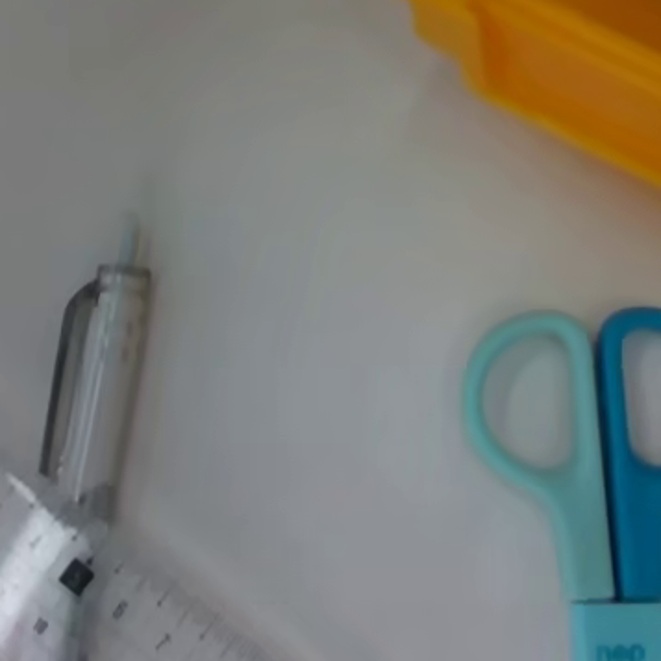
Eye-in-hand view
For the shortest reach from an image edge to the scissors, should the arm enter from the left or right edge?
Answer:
right
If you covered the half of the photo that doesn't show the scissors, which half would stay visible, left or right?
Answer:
right
